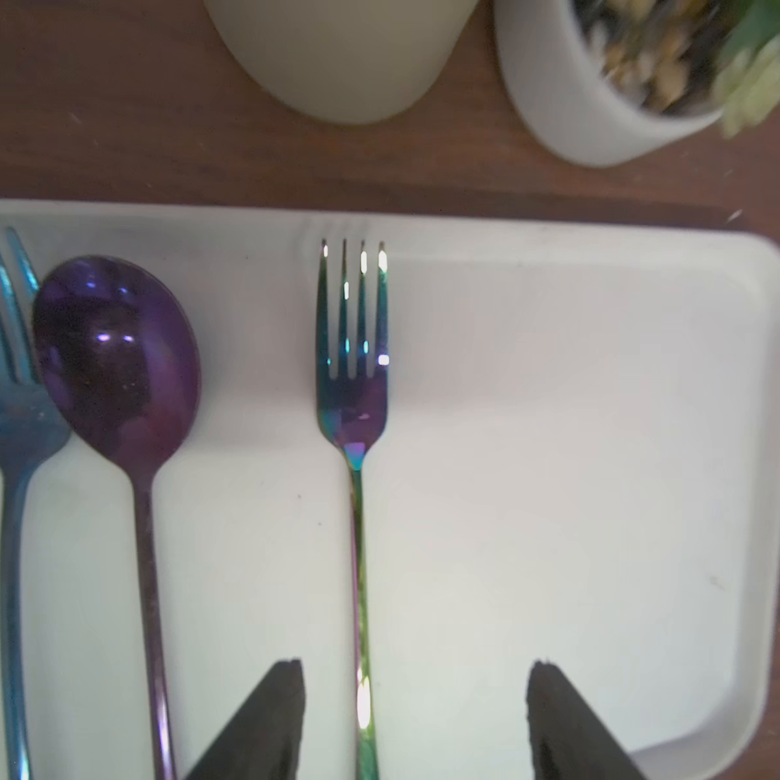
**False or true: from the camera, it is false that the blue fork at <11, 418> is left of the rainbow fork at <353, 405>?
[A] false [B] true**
[A] false

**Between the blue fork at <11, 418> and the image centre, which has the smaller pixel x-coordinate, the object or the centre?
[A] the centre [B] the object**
[B] the object

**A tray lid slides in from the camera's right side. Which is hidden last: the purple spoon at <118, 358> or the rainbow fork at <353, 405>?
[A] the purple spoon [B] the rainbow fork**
[A] the purple spoon

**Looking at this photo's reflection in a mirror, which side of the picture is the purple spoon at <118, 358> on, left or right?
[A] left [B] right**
[B] right

